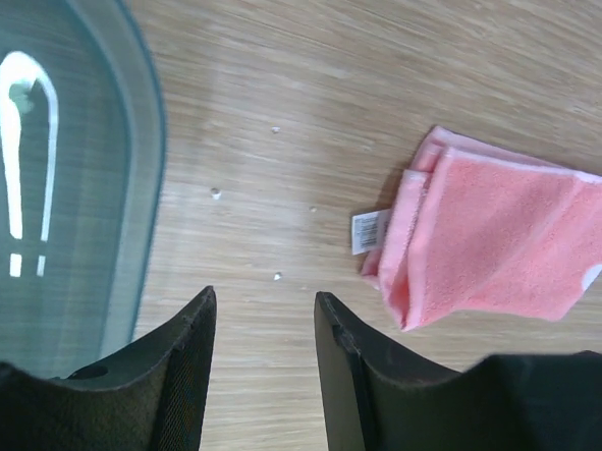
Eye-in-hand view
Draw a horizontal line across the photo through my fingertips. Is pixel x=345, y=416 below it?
yes

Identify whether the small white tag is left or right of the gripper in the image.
right

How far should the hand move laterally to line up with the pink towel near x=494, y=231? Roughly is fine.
right by 16 cm

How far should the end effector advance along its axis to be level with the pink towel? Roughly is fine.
around 11 cm

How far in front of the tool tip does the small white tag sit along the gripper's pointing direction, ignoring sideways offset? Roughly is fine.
around 11 cm

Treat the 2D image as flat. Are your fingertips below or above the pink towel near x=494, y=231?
below

